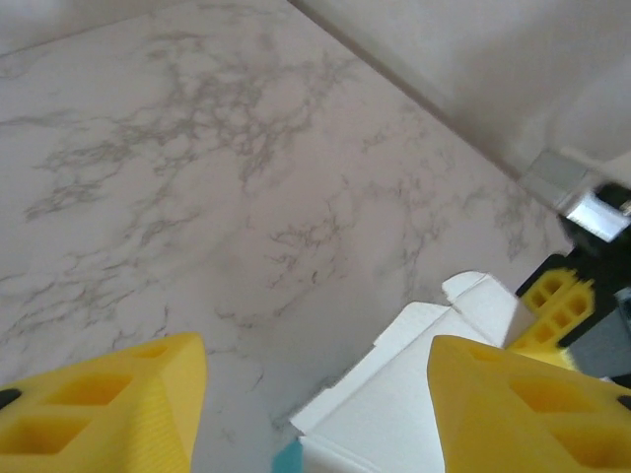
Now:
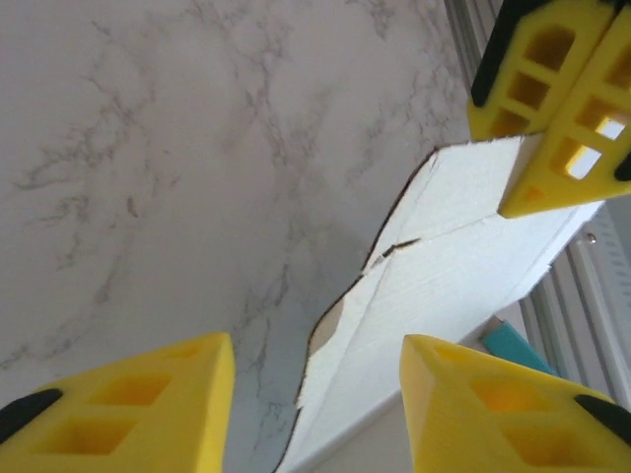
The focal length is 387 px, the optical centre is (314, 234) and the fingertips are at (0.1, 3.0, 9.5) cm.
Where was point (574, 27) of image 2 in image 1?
[563, 280]
